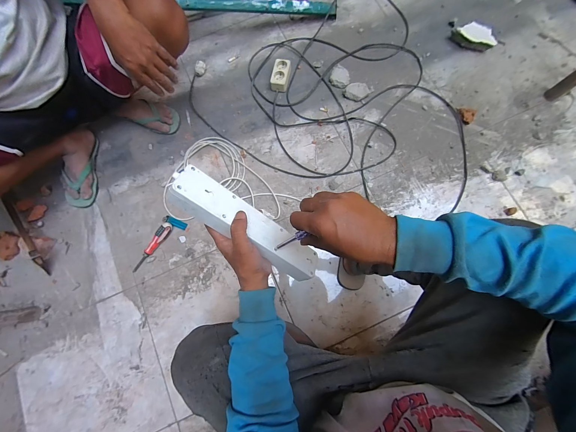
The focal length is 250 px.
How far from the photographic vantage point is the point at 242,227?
35.2 cm

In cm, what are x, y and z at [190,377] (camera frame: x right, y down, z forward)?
(-14.3, 23.9, 36.1)

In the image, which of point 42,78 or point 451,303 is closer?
point 451,303

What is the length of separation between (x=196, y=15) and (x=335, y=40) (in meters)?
0.570

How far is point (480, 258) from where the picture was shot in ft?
0.779

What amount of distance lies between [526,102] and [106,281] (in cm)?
152.3

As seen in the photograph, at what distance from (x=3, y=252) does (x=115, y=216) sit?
34.4 centimetres

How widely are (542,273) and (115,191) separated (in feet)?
3.350

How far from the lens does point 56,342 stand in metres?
0.722

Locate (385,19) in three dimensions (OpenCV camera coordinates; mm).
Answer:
(379, -761, 949)

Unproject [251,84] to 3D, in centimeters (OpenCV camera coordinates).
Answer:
(-13.4, -48.3, 89.9)

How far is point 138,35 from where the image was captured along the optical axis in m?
0.490

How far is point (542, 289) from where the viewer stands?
0.227 meters

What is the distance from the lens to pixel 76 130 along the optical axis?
0.795 m

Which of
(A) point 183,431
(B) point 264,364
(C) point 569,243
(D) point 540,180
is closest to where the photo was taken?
(C) point 569,243

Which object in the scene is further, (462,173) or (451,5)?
(451,5)

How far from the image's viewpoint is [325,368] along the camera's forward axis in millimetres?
406

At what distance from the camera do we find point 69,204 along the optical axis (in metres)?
0.811

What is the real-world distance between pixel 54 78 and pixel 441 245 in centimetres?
89.0

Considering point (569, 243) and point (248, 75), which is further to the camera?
point (248, 75)

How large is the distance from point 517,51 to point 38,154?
5.331 ft

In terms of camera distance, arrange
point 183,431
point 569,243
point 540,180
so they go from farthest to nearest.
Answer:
point 540,180 > point 183,431 > point 569,243

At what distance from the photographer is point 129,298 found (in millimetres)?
747
